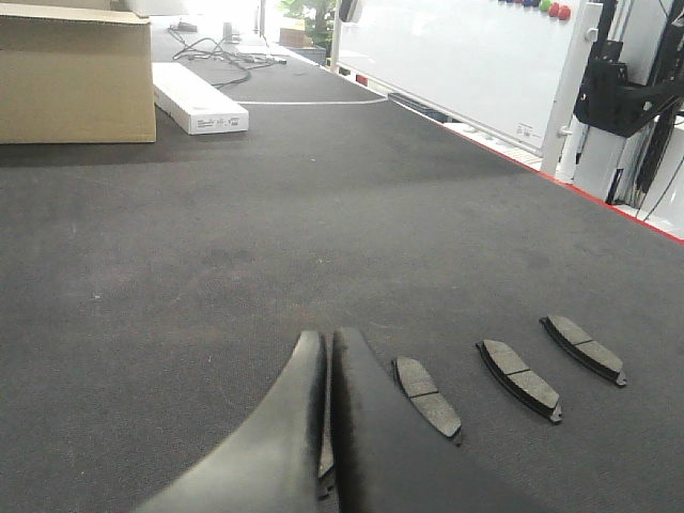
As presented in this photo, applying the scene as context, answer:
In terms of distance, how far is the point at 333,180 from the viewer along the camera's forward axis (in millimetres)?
1000

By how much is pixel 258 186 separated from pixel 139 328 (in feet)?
1.401

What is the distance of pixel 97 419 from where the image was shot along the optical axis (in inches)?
17.30

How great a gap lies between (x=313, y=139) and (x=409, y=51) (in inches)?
25.10

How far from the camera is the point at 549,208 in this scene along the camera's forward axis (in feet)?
3.159

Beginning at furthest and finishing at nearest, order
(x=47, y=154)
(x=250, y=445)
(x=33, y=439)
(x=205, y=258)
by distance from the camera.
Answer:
(x=47, y=154) > (x=205, y=258) > (x=33, y=439) > (x=250, y=445)

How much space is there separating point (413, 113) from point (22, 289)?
1.179 meters

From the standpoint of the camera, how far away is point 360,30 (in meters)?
1.959

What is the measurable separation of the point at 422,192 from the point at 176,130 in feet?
1.874

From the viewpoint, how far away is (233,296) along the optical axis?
61.8cm

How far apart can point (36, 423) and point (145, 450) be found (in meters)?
0.094

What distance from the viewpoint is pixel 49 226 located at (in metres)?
0.733

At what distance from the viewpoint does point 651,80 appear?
1574mm

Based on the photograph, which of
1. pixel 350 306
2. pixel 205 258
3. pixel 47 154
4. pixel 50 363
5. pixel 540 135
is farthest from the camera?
pixel 540 135

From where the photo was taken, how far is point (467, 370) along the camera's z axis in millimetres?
542

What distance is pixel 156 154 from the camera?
1030mm

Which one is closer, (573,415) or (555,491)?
(555,491)

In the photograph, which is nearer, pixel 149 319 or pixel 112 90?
pixel 149 319

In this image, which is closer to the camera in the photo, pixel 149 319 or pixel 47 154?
pixel 149 319

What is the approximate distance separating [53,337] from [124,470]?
18.9 centimetres

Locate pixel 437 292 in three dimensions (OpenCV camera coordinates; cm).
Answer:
(13.9, 7.5, 67.0)

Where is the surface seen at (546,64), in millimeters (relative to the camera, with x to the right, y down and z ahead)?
(479, -372, 1163)

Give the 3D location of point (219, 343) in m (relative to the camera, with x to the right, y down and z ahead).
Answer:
(-0.112, 0.113, 0.541)
